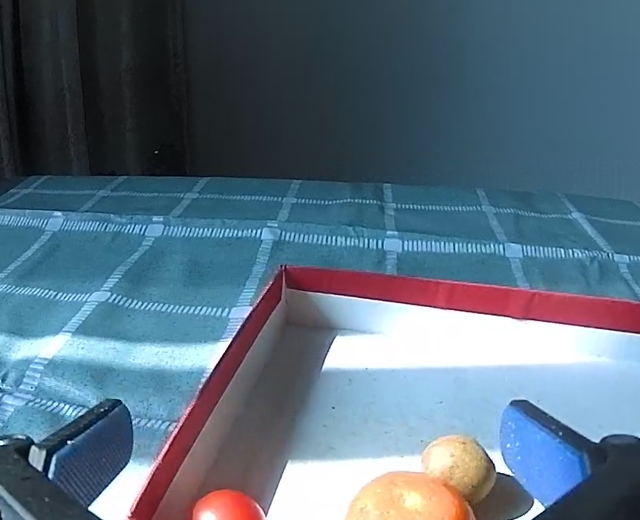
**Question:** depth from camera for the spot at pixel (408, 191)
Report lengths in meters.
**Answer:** 0.563

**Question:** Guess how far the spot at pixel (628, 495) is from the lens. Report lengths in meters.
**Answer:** 0.075

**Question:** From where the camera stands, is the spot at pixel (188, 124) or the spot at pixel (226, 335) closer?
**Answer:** spot at pixel (226, 335)

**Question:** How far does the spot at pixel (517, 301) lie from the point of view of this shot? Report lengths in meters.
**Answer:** 0.305

